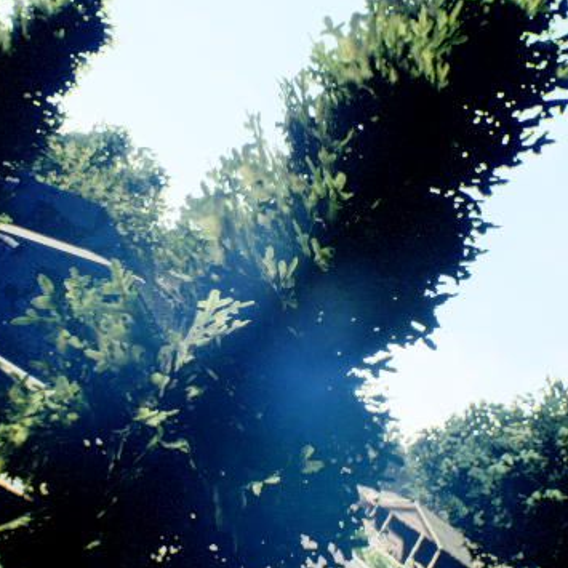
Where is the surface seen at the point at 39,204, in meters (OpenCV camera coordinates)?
(-16.67, -5.41, 35.16)

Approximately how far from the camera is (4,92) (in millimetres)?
21793

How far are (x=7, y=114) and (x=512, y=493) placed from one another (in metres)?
32.5

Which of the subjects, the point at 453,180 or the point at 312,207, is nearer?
the point at 312,207

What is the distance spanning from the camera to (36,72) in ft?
76.1

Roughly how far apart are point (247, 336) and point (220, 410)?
1318 mm

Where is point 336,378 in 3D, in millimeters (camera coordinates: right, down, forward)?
(810, 1453, 7795)

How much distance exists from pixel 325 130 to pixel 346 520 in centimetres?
685

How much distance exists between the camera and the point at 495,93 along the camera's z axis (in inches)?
395

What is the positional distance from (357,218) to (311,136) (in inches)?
101

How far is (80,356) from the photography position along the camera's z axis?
854 centimetres

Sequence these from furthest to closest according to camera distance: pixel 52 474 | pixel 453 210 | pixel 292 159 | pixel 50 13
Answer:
pixel 50 13 > pixel 292 159 > pixel 453 210 > pixel 52 474

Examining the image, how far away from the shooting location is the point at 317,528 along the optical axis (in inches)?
335

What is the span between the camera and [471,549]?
37.0 metres

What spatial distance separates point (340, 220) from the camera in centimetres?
865

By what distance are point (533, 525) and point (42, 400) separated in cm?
3039

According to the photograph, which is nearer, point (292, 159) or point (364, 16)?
point (364, 16)

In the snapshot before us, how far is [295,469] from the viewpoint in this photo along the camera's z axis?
6539 mm

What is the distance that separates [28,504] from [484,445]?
114 ft

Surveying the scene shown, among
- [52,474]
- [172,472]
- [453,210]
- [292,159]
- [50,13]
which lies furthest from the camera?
[50,13]

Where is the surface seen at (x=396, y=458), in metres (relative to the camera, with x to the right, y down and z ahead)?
(2.06, 3.21, 9.29)

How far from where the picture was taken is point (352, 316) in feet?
31.9

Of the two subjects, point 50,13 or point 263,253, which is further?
point 50,13
